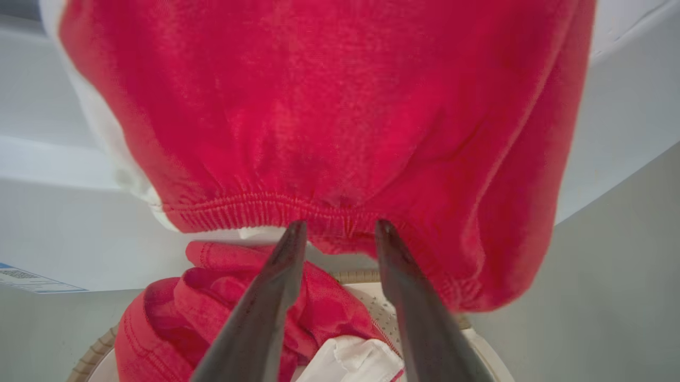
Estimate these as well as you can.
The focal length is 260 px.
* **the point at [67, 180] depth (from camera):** 5.3 inches.
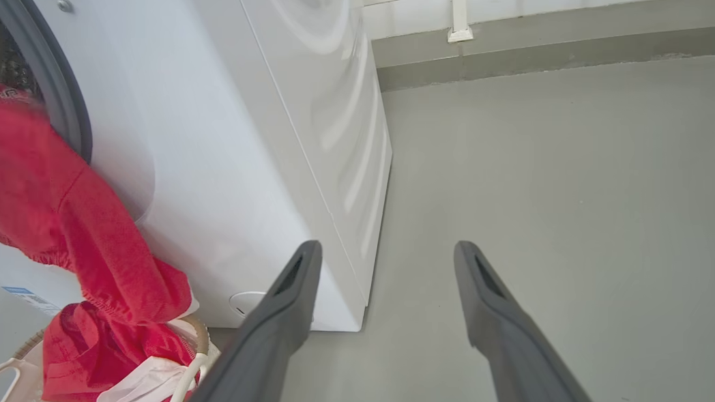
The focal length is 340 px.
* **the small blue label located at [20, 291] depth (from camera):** 21.0 inches.
